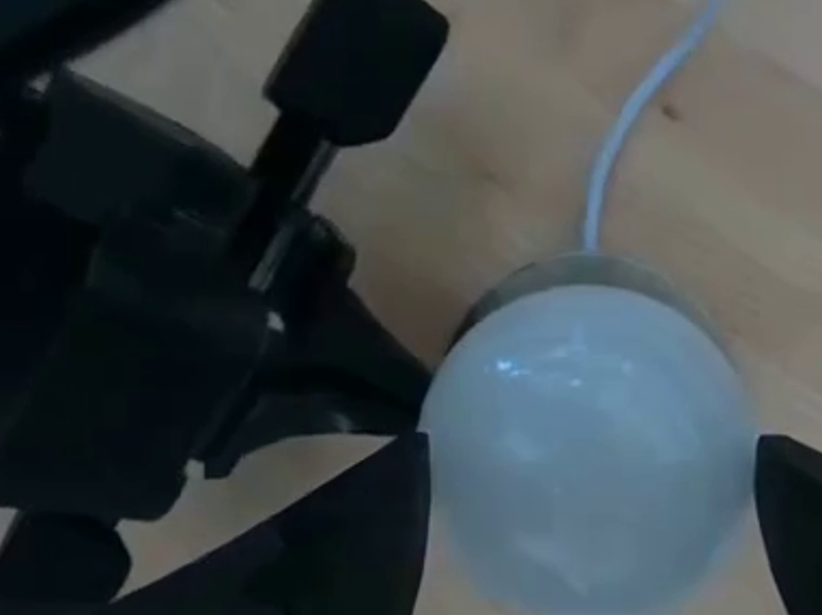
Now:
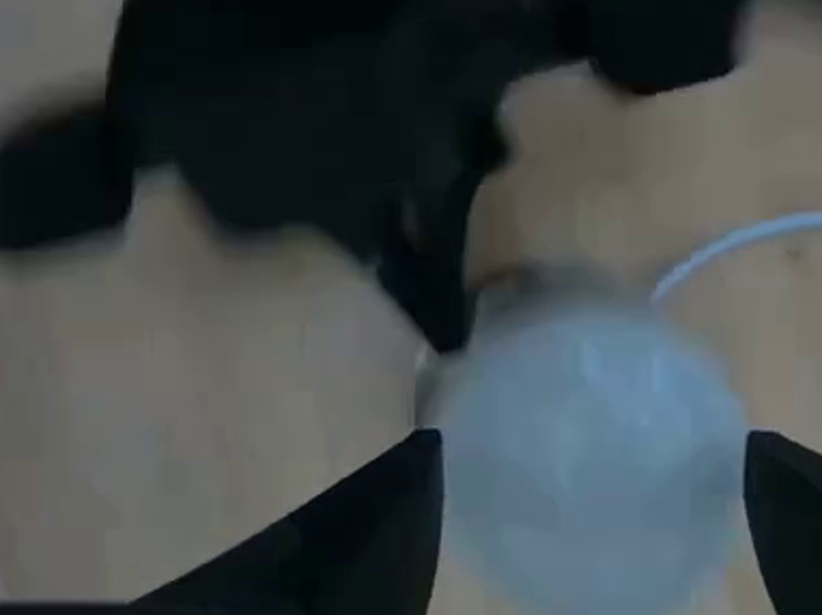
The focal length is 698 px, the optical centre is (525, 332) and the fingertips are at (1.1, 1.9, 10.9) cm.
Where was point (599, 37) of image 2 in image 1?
[320, 113]
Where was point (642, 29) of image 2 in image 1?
[339, 80]
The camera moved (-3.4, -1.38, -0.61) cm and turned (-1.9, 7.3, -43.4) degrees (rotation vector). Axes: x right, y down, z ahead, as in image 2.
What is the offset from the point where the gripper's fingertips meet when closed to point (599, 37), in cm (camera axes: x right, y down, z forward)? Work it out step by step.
Same point in image 1: (320, 113)
Lens distortion: small
With the camera's turn undone = (320, 113) rotated by (1.9, -7.3, 43.4) degrees = (453, -35)
Shift in x = 453 - 599 = -146 px
Pixels from centre = 453 - 525 = -72 px
Depth = (focal length * move right - pixels from centre * move ahead) / shift = (698 * (-3.4) - (-72) * (-0.61)) / (-146) = (-2373.2 - 43.92) / (-146) = -2417.12 / (-146) = 16.6 cm
Right of the camera = (x - centre x) * depth / focal length = (599 - 525) * 16.6 / 698 = 1.8 cm
Down from the camera = (y - centre y) * depth / focal length = (37 - 332) * 16.6 / 698 = -7.0 cm
From the fingertips = (right, down, depth) - fingertips = (1.8, -7.0, 16.6) - (1.1, 1.9, 10.9) = (0.7, -8.9, 5.7) cm
Is that point where the fingertips would close? no
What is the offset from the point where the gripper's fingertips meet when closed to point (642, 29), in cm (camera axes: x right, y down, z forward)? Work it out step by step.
Same point in image 1: (339, 80)
Lens distortion: small
With the camera's turn undone = (339, 80) rotated by (1.9, -7.3, 43.4) degrees = (491, -45)
Shift in x = 491 - 642 = -151 px
Pixels from centre = 491 - 525 = -34 px
Depth = (focal length * move right - pixels from centre * move ahead) / shift = (698 * (-3.4) - (-34) * (-0.61)) / (-151) = (-2373.2 - 20.74) / (-151) = -2393.94 / (-151) = 15.9 cm
Right of the camera = (x - centre x) * depth / focal length = (642 - 525) * 15.9 / 698 = 2.7 cm
Down from the camera = (y - centre y) * depth / focal length = (29 - 332) * 15.9 / 698 = -6.9 cm
From the fingertips = (right, down, depth) - fingertips = (2.7, -6.9, 15.9) - (1.1, 1.9, 10.9) = (1.6, -8.8, 5.0) cm
Is that point where the fingertips would close? no
